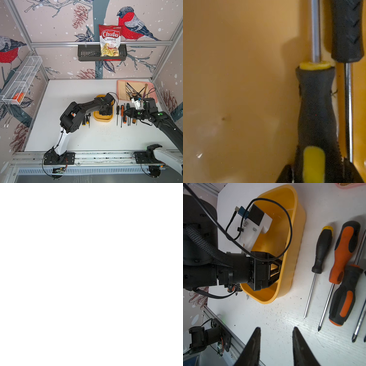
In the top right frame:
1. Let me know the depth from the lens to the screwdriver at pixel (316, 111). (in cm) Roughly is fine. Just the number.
7
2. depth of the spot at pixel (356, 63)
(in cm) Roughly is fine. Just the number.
8
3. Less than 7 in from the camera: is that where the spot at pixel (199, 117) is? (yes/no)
Yes.
